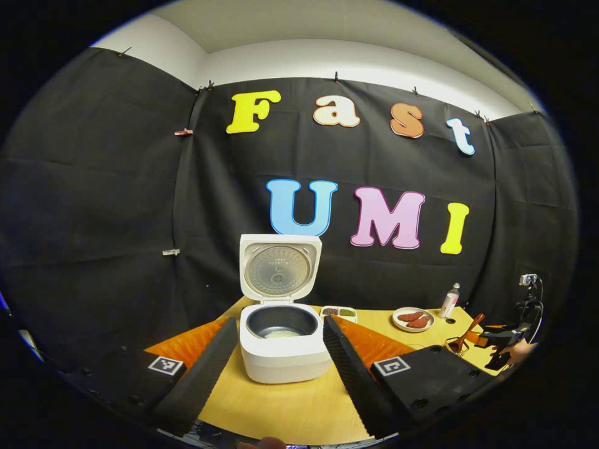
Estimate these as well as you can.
Operator: is the white rice cooker at (285, 358) nearer to camera compared to the spot at (266, 77)
Answer in JSON.
Robot: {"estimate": true}
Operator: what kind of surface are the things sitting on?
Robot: a light wooden table
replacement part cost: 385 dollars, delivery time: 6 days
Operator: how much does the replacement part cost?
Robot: the replacement part costs 385 dollars.
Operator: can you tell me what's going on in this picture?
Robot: a two-fingered gripper is facing a white appliance with its lid up on a table, with a plate of food and a bottle nearby and colorful letters on a black curtain behind.
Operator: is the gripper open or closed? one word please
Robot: open
